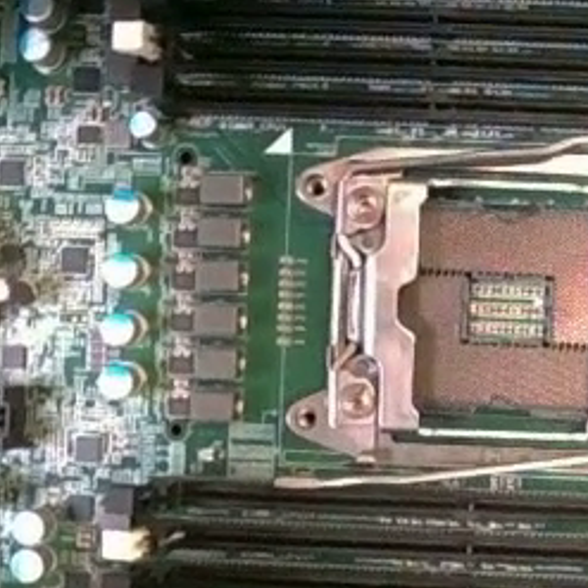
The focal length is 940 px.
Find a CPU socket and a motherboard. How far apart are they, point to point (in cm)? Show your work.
CPU socket: at (510, 282), depth ≈ 22.3 cm
Motherboard: at (420, 284), depth ≈ 22.3 cm
Offset across the image ≈ 2.2 cm
Depth offset = 22.3 - 22.3 = 0.0 cm
Distance = sqrt(offset across the image^2 + depth offset^2) = sqrt(2.2^2 + 0.0^2) = 2.2 cm
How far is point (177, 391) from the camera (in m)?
0.228
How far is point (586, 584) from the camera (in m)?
0.223
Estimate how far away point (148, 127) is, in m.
0.218
